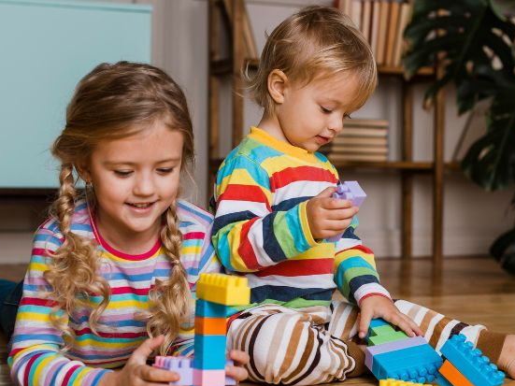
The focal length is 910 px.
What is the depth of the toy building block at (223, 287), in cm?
104.9
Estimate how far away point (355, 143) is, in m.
3.666
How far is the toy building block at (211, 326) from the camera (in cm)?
109.8
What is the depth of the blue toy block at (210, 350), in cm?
110.7
